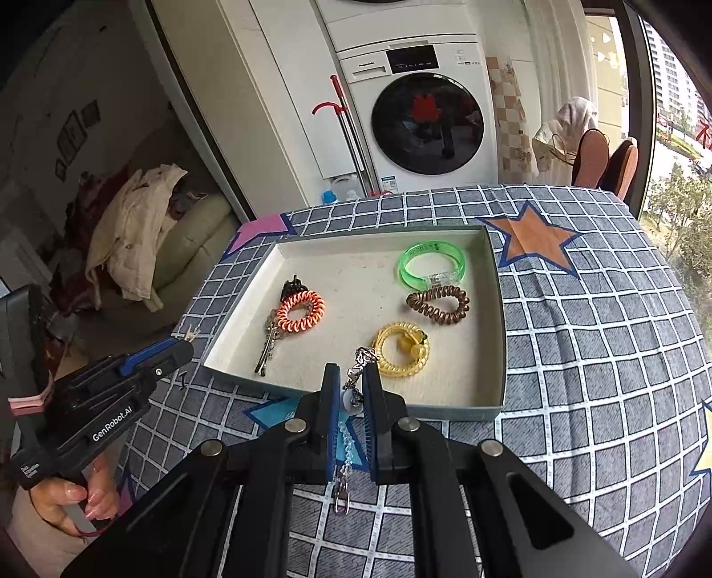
the thin metal hairpin located at (x=267, y=351) z distance from camera (cm)	27.8
camera range gap the washing machine located at (x=418, y=111) over the point at (x=392, y=339) (cm)	66.1
the thin metal hairpin located at (x=267, y=351) to the point at (x=392, y=339) straight line (cm)	13.1
the point at (x=440, y=250) distance to camera (cm)	31.3
deeper of the point at (x=317, y=407) and the point at (x=310, y=182)	point at (x=310, y=182)
